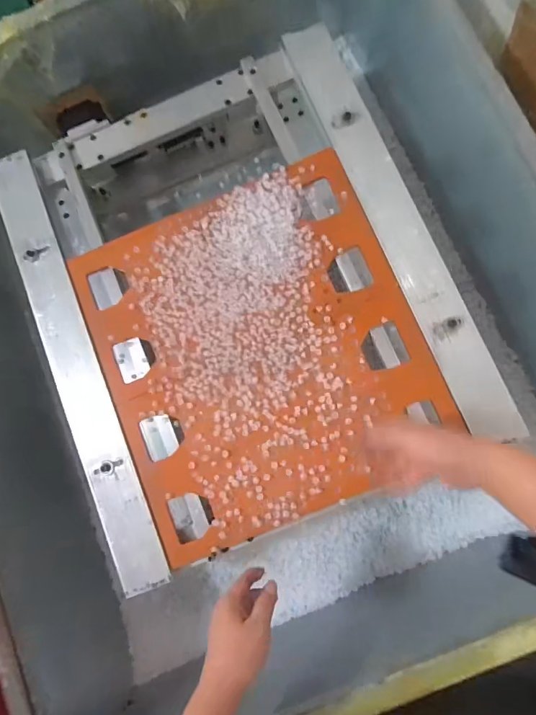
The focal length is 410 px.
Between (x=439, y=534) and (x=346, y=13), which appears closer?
(x=439, y=534)

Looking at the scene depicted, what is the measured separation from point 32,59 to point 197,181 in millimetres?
293

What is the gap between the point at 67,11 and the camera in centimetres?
56.9

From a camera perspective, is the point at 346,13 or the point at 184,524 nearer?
the point at 184,524

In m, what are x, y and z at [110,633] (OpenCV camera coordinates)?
(-0.250, 0.439, 0.645)

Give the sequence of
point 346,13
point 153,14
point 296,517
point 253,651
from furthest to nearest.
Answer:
1. point 346,13
2. point 153,14
3. point 296,517
4. point 253,651

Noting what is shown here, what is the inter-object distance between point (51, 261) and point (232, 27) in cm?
48.3

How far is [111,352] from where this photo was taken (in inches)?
23.25

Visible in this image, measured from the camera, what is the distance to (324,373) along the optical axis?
559 mm

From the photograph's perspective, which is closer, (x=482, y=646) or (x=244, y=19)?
(x=482, y=646)

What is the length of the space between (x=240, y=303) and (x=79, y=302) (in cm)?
24.1

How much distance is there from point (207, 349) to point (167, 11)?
51.2 cm

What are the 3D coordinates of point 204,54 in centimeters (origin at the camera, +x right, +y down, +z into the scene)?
(-10.8, -51.9, 69.6)

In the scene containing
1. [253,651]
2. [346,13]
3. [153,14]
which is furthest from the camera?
[346,13]

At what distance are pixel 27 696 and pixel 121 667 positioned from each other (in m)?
0.198

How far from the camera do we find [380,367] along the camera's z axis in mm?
568

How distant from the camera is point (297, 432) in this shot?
550mm

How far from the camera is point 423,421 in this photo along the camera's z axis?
0.546 m

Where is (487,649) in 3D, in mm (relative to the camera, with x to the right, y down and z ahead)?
(226, 301, 418)

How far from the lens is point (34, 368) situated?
0.750m

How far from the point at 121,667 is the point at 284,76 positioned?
3.135ft

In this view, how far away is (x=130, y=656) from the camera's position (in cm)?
64.2

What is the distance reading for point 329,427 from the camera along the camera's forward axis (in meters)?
0.550
